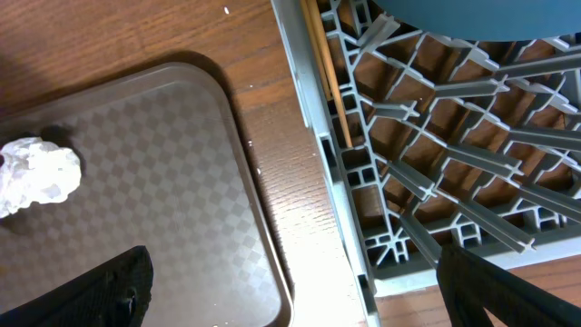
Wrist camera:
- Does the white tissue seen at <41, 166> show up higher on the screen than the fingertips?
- yes
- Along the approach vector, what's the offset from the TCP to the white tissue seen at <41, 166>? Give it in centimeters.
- 17.6 cm
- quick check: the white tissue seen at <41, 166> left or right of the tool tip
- left
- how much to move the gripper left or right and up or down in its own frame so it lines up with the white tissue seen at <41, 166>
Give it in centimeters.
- 23.5 cm left, then 4.7 cm down
